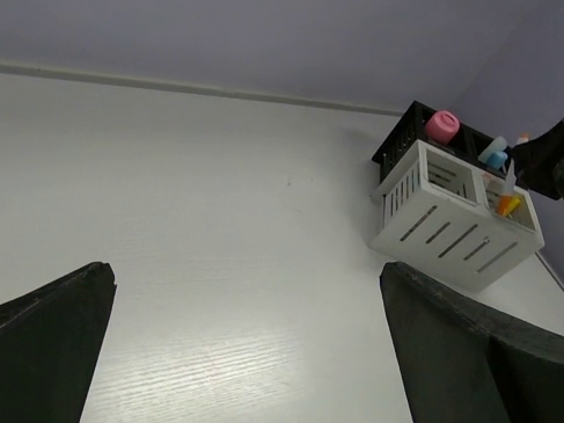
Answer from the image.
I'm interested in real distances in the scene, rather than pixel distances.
Query: distance the point at 558,377 and the point at 504,322
Reply in plain English.
Result: A string stretched from the point at 558,377 to the point at 504,322 would measure 33 mm.
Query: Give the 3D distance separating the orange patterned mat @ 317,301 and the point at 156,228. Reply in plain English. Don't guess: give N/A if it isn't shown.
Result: N/A
Query: Would you say the point at 500,128 is behind the point at 152,153, depth-wise, from the camera's view? (Y/N)
Result: Y.
Query: Compare the depth of the organizer @ 455,214 and the point at 392,21. Which is farther? Reply in plain English. Don't guess: give N/A if it isn't shown.
Result: Of the organizer @ 455,214 and the point at 392,21, the more distant from the viewpoint is the point at 392,21.
